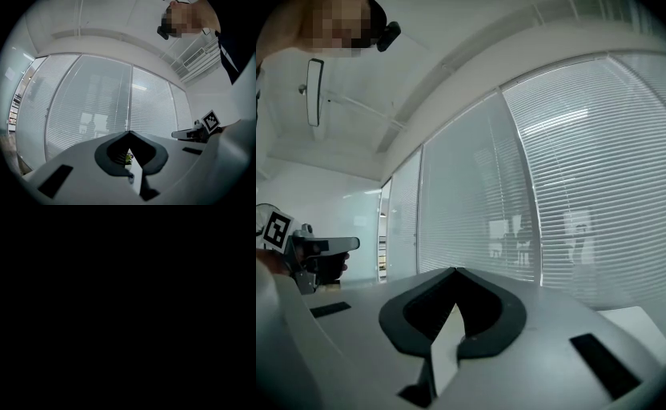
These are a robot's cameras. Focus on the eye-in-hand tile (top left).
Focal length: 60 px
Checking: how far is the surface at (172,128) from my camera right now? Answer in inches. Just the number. 37.7
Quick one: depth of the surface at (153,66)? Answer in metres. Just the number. 1.419
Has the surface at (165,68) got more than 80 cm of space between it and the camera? yes
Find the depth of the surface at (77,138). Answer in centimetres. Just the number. 48.2
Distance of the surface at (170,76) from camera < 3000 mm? yes
